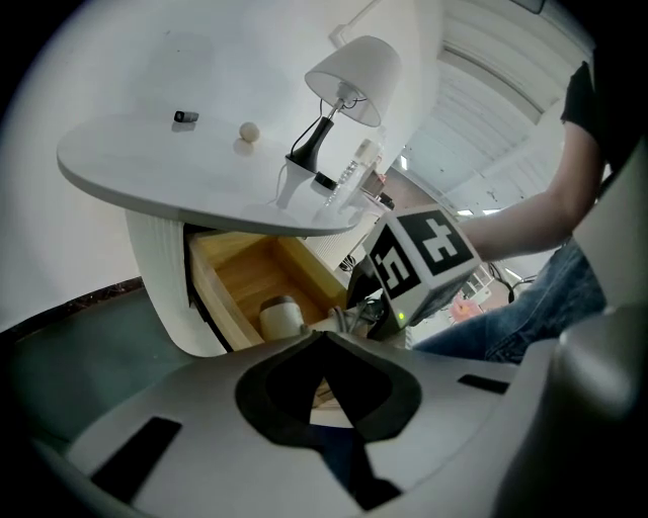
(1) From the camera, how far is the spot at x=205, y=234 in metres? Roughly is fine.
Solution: 0.20m
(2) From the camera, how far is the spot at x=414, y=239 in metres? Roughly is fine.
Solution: 0.09m
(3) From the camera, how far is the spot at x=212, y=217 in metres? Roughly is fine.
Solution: 0.07m
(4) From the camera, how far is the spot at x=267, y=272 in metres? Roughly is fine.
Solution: 0.35m
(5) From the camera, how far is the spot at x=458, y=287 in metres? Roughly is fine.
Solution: 0.10m
